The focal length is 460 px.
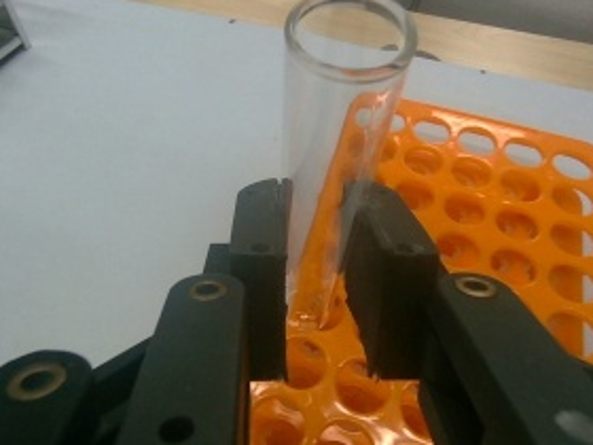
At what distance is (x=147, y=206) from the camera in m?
0.26

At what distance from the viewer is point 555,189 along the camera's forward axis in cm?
21.2

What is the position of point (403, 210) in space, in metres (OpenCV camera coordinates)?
(0.021, -0.002, 0.091)

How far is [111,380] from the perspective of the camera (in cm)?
6.6

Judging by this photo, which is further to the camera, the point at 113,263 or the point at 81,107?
the point at 81,107

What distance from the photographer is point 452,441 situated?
70mm

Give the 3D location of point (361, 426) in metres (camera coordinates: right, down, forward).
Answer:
(0.021, 0.065, 0.148)

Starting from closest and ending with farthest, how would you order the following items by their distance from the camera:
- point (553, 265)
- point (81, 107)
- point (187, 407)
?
point (187, 407) → point (553, 265) → point (81, 107)

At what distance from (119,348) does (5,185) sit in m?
0.13

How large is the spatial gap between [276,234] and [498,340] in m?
0.04

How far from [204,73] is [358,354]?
0.813 ft

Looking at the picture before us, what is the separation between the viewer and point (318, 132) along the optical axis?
72mm

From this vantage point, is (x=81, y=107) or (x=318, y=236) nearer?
(x=318, y=236)

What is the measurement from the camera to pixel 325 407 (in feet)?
0.49

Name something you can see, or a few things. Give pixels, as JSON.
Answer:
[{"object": "clear tube", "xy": [337, 143]}]

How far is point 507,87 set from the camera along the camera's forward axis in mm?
328

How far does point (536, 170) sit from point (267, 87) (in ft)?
0.60

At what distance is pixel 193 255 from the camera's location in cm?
24.1
